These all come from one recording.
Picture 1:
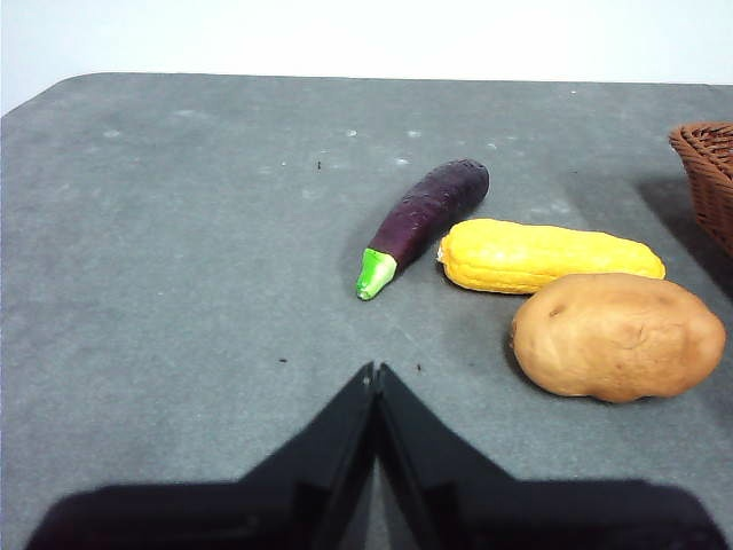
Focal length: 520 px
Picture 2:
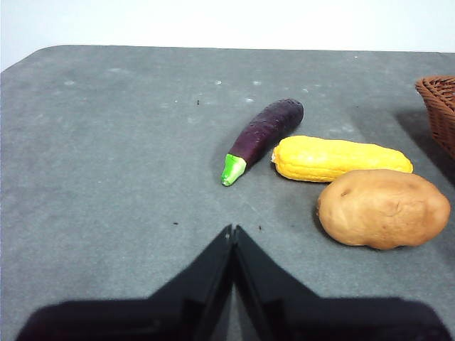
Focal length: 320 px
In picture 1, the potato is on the right.
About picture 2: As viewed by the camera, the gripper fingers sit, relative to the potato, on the left.
